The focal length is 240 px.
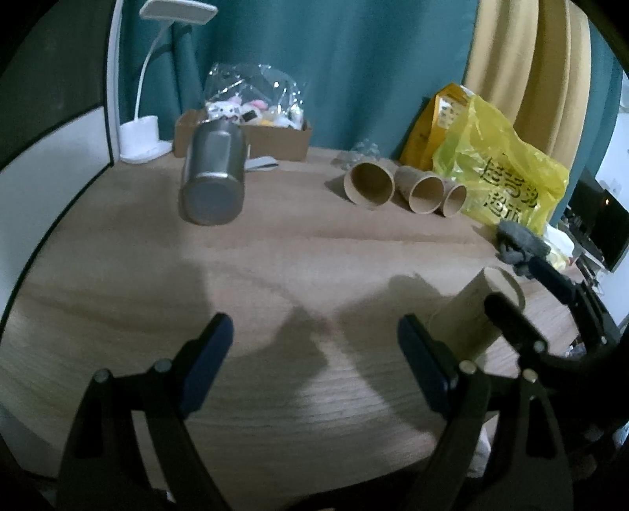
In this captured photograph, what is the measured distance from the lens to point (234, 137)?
28.0cm

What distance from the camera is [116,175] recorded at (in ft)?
1.009

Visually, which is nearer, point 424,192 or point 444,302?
point 444,302

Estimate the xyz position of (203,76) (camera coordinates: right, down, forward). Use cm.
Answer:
(-22.6, -36.7, 35.9)

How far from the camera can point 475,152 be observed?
0.389 m

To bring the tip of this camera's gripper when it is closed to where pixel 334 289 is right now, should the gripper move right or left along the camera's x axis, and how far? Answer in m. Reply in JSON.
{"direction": "right", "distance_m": 0.021}

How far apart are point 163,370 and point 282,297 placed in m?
0.144

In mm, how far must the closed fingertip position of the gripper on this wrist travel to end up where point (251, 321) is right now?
75

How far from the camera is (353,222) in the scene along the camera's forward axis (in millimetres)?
318

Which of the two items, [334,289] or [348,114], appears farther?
[348,114]

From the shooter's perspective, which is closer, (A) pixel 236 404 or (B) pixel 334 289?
(A) pixel 236 404

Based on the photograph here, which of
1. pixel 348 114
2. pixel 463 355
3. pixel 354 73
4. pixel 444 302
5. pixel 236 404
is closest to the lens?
pixel 236 404

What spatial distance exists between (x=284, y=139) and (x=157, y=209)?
255mm

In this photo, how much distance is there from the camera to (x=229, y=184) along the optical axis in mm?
226

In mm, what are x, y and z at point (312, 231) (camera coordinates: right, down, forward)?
(-1, -27, 286)

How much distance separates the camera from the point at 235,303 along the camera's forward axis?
193 mm

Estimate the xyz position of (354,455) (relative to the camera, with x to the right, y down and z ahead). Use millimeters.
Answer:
(27, 134, 118)

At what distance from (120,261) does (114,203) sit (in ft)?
0.443

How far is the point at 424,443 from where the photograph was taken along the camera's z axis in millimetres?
125

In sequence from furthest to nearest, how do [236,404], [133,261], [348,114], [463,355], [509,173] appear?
[348,114]
[509,173]
[133,261]
[463,355]
[236,404]

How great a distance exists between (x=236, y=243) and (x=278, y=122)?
29.1cm

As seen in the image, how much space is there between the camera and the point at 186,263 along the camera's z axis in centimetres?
21.1

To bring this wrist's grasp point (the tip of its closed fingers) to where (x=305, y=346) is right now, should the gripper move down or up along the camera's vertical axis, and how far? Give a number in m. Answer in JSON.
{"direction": "down", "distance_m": 0.036}

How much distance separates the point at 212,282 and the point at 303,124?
1.295ft

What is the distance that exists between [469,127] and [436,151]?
0.097 metres

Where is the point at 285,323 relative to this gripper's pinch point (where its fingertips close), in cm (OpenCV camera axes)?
(-2.2, 2.1, 5.9)

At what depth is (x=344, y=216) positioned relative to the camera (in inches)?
12.78
